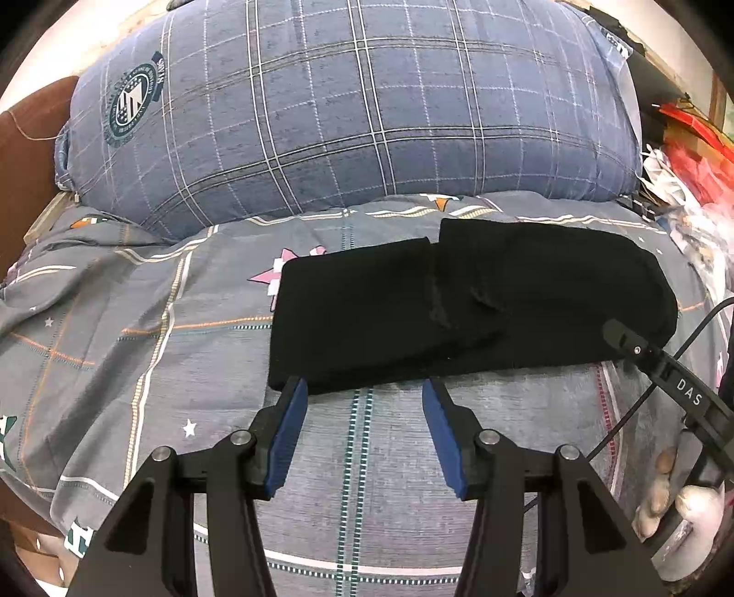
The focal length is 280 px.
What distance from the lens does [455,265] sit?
23.6 centimetres

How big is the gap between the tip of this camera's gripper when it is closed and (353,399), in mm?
81

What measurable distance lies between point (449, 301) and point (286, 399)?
0.16m

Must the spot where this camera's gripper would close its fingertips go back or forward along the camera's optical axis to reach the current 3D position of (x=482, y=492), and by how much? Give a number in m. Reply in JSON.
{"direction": "back", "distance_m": 0.071}

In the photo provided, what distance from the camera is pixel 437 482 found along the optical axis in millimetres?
163

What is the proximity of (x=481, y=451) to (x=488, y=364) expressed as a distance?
13.6 cm

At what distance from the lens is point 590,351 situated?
0.628 ft

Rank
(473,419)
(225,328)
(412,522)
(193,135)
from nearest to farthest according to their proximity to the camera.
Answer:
(473,419) → (412,522) → (225,328) → (193,135)

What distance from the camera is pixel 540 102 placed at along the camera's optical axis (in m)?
0.32

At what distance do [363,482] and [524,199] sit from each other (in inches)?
17.91

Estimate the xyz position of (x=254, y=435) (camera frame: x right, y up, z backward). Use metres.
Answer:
(-0.034, -0.040, -0.076)

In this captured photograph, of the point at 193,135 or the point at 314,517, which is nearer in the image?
the point at 314,517

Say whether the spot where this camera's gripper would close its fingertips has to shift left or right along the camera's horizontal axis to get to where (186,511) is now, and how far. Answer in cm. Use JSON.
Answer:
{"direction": "left", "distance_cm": 5.3}

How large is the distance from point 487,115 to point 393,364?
0.41m

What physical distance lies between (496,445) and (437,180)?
0.43m

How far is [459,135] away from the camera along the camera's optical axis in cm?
35.9

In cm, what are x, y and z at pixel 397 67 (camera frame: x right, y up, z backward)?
(4.8, 35.2, -29.7)

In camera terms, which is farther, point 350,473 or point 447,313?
point 447,313

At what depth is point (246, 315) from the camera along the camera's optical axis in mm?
269

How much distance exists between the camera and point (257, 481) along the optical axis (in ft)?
0.20

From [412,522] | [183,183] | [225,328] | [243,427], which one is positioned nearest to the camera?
[412,522]

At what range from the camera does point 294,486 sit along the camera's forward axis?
0.550 ft

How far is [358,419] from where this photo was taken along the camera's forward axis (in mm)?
194

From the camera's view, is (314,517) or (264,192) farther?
(264,192)

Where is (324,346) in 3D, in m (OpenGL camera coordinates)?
(-0.031, -0.029, -0.212)

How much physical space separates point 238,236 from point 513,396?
15.45 inches

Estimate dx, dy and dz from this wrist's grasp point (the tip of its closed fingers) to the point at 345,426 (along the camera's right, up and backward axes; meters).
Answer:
(-0.014, -0.052, -0.061)
